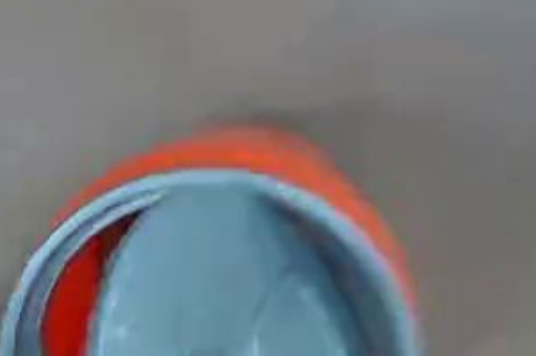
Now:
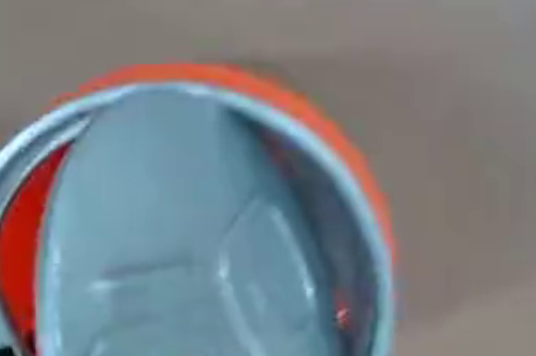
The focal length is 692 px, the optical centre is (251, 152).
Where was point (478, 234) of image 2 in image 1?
[487, 272]
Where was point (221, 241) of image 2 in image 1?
[248, 319]
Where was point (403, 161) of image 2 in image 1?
[412, 205]
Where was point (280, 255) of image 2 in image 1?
[302, 328]
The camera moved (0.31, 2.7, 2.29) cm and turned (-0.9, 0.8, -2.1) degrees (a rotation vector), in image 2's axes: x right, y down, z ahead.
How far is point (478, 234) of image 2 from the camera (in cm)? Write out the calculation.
Match in image 1: (487, 272)
Lens distortion: small
Without the rotation = (487, 272) rotated by (0.9, -0.8, 2.1) degrees = (471, 269)
Disparity in y = 269 - 234 = 35 px
Pixels from centre = 269 - 152 = 117 px
Depth = (focal length * move down - pixels from centre * move ahead) / disparity = (692 * 2.7 - 117 * 2.29) / 35 = (1868.4 - 267.93) / 35 = 1600.47 / 35 = 45.7 cm
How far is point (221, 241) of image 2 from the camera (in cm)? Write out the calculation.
Match in image 1: (248, 319)
Lens distortion: small
Without the rotation = (248, 319) rotated by (0.9, -0.8, 2.1) degrees = (232, 307)
Disparity in y = 307 - 241 = 66 px
Pixels from centre = 307 - 152 = 155 px
Depth = (focal length * move down - pixels from centre * move ahead) / disparity = (692 * 2.7 - 155 * 2.29) / 66 = (1868.4 - 354.95) / 66 = 1513.45 / 66 = 22.9 cm
